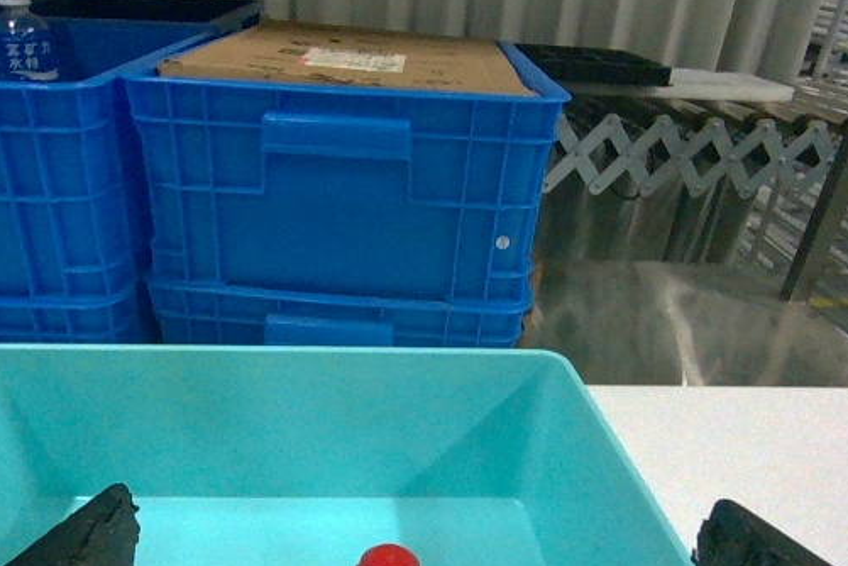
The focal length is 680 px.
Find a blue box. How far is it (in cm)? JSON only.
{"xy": [197, 314], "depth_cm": 55.3}
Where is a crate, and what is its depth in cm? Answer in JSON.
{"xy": [290, 187], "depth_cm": 50.0}
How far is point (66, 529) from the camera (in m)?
0.086
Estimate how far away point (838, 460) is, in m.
0.473
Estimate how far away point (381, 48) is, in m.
0.703
